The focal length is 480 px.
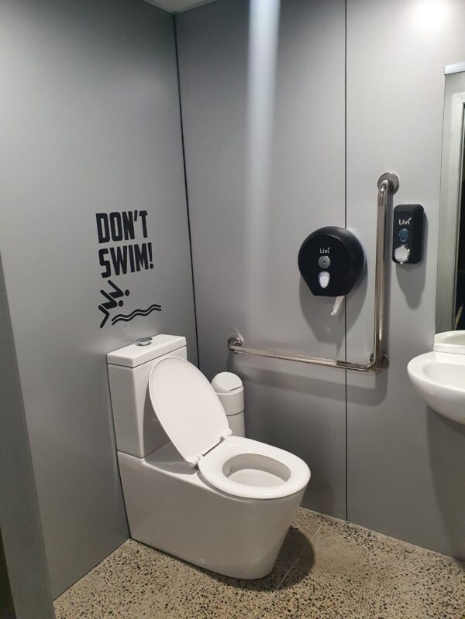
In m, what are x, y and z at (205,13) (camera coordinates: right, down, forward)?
(-0.12, -1.36, 2.22)

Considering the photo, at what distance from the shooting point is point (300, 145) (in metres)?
2.10

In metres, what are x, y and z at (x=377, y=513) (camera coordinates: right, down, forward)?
(0.66, 0.93, 2.20)

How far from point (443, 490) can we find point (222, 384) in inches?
42.0

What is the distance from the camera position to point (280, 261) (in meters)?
2.25

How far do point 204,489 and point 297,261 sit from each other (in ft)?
3.46

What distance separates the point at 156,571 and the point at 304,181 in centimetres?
180

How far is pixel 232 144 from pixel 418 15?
2.96 feet

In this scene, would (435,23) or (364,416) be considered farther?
(364,416)

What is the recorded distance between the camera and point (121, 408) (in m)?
2.09

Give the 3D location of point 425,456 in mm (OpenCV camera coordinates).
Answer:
(808, 613, 2014)

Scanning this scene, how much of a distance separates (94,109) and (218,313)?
1.12 metres

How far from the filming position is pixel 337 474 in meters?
2.28

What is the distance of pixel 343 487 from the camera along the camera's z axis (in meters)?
2.28

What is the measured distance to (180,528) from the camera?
2.04 metres

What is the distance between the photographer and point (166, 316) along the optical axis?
240 centimetres

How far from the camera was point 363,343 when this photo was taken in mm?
2096

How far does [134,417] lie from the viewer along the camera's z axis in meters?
2.06

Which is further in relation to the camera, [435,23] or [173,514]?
[173,514]

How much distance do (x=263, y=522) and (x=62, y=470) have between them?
2.67 feet

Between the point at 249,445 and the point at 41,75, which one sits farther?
the point at 249,445
